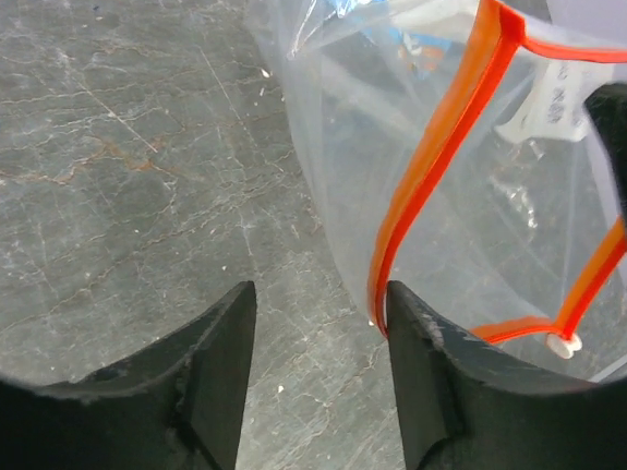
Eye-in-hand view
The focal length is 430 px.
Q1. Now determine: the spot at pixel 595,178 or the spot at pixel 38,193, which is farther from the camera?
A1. spot at pixel 595,178

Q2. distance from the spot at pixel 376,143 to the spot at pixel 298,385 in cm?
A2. 22.4

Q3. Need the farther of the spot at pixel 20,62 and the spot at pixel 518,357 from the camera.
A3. spot at pixel 518,357

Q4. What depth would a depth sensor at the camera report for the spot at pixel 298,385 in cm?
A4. 31.5

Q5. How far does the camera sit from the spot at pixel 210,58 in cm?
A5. 32.7

